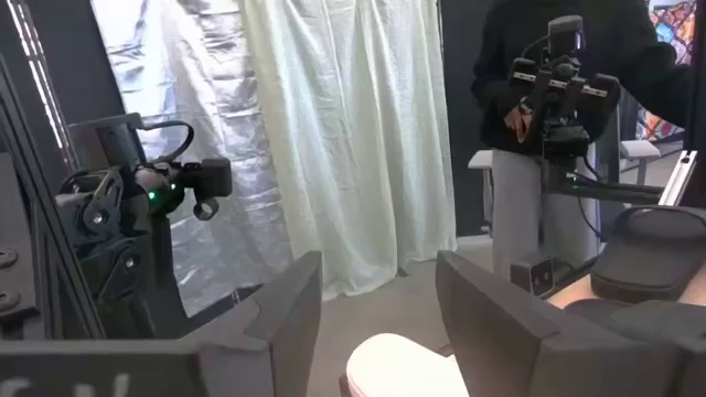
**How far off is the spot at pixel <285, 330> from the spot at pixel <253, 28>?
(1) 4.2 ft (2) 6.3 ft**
(2)

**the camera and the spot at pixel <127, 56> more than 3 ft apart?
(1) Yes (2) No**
(1)

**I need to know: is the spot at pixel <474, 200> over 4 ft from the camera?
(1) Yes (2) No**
(1)

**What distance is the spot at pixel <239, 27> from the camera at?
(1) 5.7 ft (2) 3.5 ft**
(1)

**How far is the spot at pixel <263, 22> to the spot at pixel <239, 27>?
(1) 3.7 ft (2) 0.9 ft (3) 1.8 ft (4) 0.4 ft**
(4)

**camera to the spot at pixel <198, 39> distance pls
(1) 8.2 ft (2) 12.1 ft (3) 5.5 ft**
(3)

